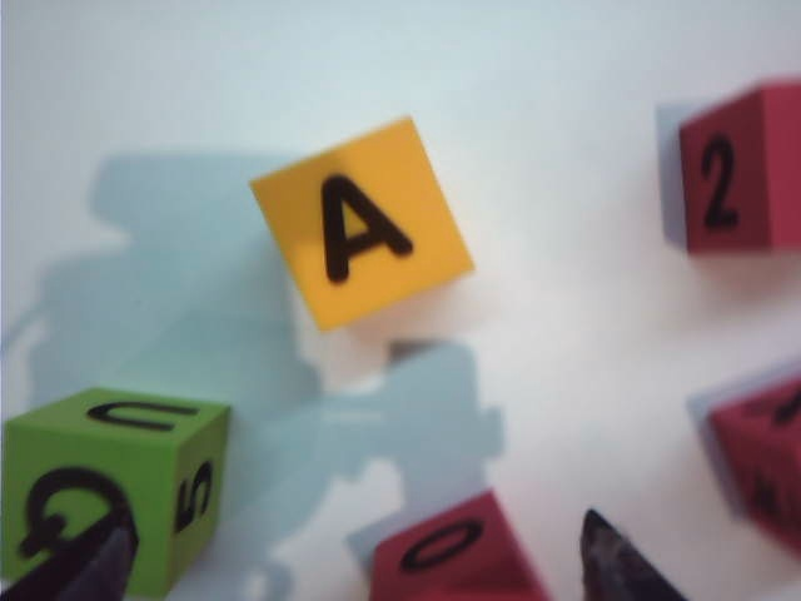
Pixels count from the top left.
Would shifting the block at pixel (357,215) to the right, in the camera's view, reduce its clearance from the red cube at pixel (741,149)?
(1) yes
(2) no
Answer: 1
Which side should I shove the red cube at pixel (741,149) from, left or right, so it slides out of the frame across the more distant side edge?
(1) left
(2) right
Answer: 2
